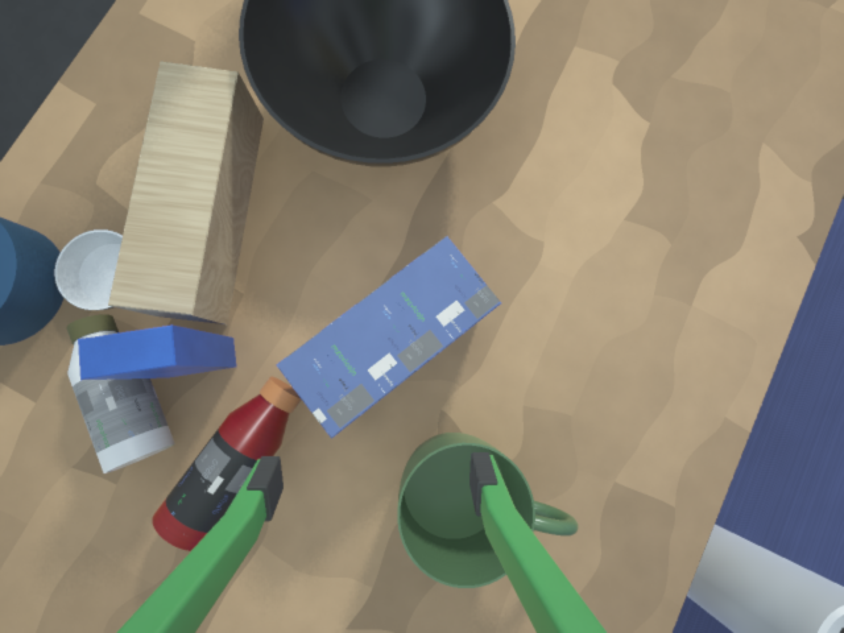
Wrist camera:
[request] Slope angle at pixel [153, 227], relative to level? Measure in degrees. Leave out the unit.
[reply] 0
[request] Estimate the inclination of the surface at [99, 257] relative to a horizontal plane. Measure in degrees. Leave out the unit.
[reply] 0
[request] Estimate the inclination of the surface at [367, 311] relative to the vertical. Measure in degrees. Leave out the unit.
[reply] 90
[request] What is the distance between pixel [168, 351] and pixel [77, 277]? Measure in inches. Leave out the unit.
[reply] 6.7
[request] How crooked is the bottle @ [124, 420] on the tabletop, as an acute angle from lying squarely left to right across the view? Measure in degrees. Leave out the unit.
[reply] 66
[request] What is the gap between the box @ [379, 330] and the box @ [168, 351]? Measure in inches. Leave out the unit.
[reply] 2.2
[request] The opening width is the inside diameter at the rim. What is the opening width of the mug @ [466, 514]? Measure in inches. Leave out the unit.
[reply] 3.4
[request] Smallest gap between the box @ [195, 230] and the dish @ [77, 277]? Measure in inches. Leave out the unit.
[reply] 0.3
